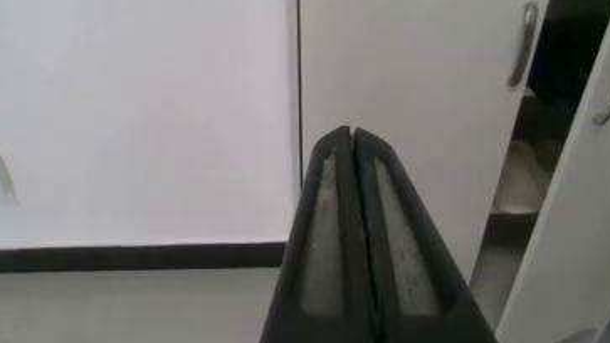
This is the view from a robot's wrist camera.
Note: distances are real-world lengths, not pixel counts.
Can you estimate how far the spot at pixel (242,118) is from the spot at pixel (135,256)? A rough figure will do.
About 0.38 metres
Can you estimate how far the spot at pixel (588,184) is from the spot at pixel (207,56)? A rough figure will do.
About 0.52 metres
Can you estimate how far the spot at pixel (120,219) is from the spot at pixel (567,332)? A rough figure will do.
About 0.76 metres
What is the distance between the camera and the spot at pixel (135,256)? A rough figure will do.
About 1.05 metres
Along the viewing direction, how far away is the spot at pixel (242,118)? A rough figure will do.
About 0.87 metres
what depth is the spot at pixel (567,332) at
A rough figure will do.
About 0.80 metres
